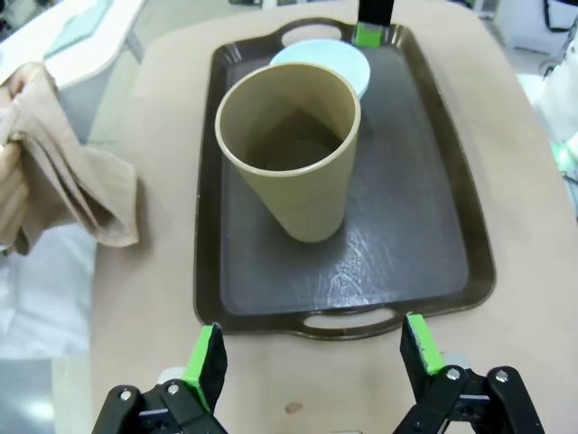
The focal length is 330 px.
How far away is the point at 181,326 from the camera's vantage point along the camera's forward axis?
0.314 meters

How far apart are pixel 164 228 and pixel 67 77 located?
530 mm

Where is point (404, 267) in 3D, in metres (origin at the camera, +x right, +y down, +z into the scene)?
(0.112, 0.043, 0.303)

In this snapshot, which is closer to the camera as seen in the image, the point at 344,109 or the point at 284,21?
the point at 344,109

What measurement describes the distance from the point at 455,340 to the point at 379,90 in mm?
303

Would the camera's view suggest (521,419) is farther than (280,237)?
No

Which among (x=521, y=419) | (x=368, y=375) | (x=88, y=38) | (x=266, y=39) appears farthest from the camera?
(x=88, y=38)

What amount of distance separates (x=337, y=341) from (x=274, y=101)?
0.706 feet

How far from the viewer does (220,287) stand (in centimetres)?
32.0

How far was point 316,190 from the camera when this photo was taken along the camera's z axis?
0.200 meters

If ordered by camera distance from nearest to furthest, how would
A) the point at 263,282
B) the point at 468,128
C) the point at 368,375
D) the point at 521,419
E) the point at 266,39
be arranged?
the point at 521,419, the point at 368,375, the point at 263,282, the point at 468,128, the point at 266,39

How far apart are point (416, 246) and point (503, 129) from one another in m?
0.207

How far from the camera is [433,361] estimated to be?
9.9 centimetres

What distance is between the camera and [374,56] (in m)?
0.410

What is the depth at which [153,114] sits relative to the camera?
0.432 m

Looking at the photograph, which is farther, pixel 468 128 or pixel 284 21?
pixel 284 21

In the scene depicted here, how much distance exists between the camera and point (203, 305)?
30.2 cm

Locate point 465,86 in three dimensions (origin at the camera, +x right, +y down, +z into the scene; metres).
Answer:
(0.241, -0.185, 0.377)

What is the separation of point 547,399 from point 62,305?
0.611 metres

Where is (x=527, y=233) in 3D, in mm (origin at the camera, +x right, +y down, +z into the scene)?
(264, 13, 295)

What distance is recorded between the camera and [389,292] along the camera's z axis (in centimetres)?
29.6

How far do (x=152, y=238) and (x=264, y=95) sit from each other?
8.78 inches

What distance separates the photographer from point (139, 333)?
31.8 centimetres
